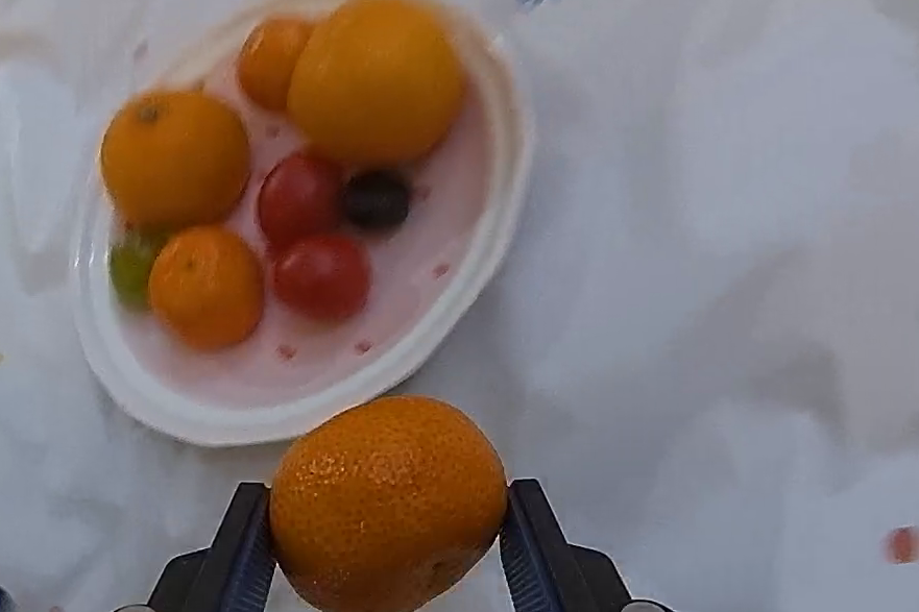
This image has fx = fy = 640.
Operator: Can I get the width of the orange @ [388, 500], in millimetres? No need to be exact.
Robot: 44
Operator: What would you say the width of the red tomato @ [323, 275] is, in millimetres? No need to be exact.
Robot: 34
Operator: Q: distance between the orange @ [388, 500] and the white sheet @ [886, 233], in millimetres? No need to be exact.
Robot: 161
